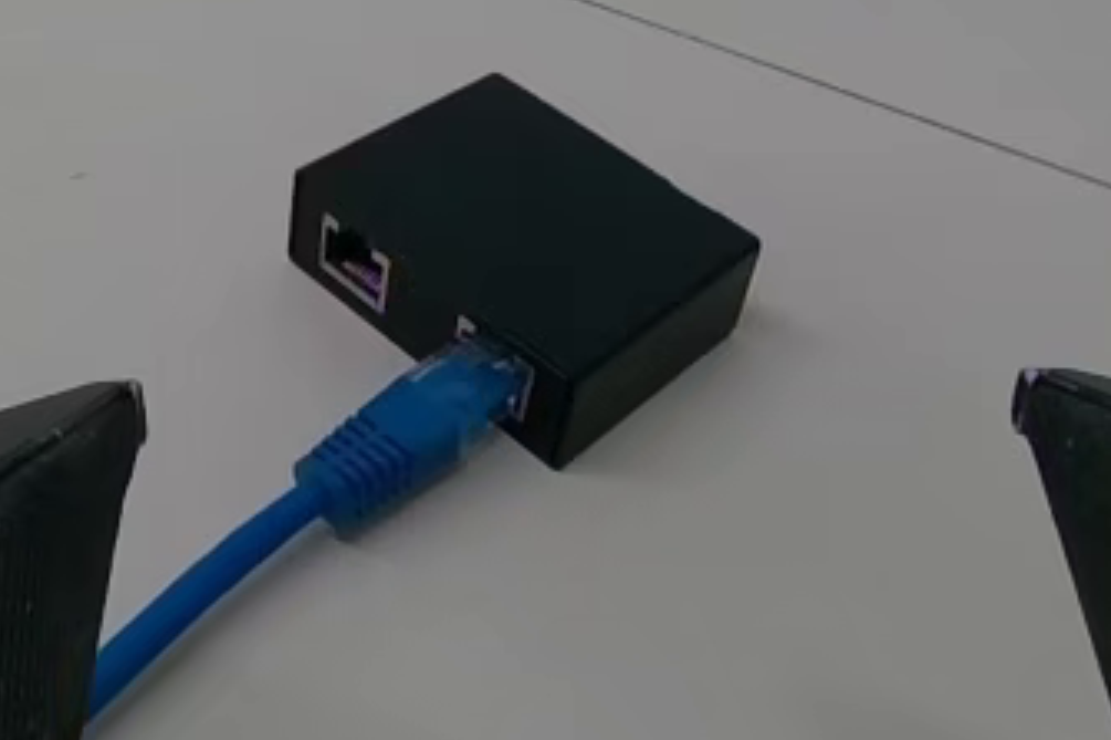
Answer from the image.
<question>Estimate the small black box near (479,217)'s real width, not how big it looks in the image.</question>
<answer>58 millimetres</answer>
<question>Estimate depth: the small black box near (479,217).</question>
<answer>188 millimetres</answer>
